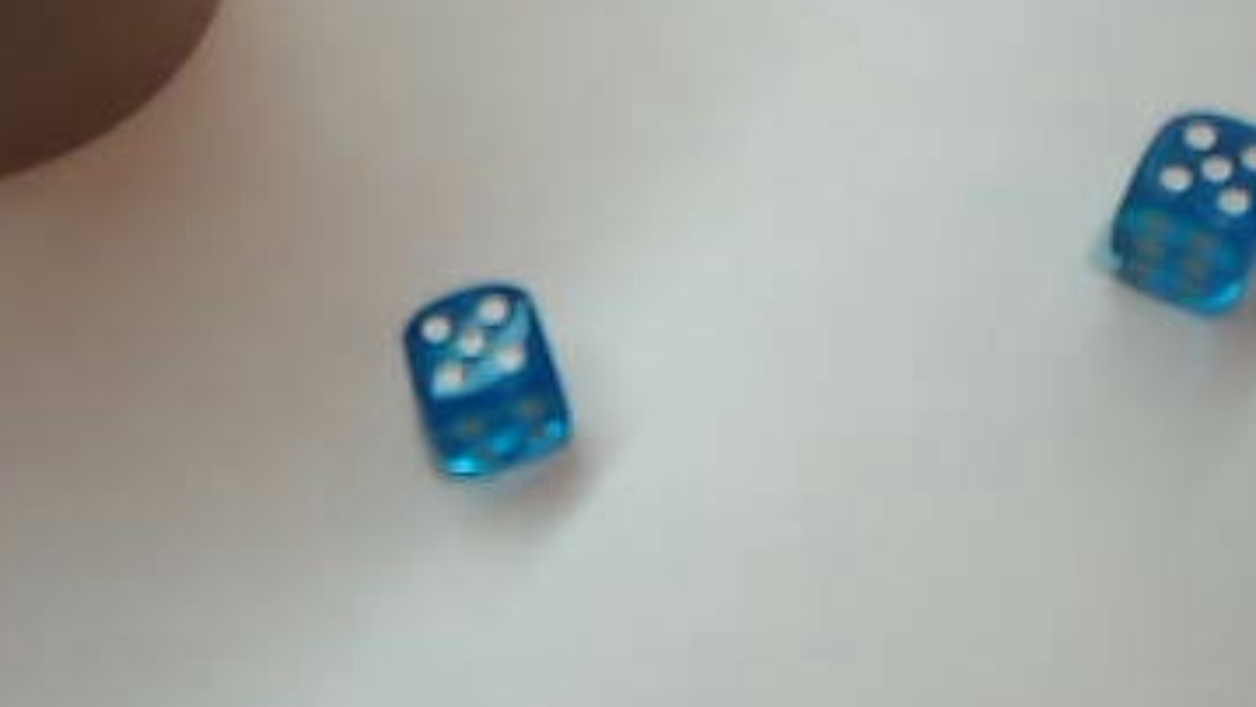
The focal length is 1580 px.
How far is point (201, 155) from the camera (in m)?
0.16
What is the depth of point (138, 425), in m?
0.14
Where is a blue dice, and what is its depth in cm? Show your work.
Location: (1212, 180)
Endpoints: (1162, 298), (1236, 121)
Span in pixels = sqrt((1236 - 1162)^2 + (298 - 121)^2) = 192 px
Actual span: about 1.6 cm
Distance = focal length * actual span / span in pixels = 1580 * 1.6 / 192 = 13.2 cm
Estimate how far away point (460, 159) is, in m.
0.15
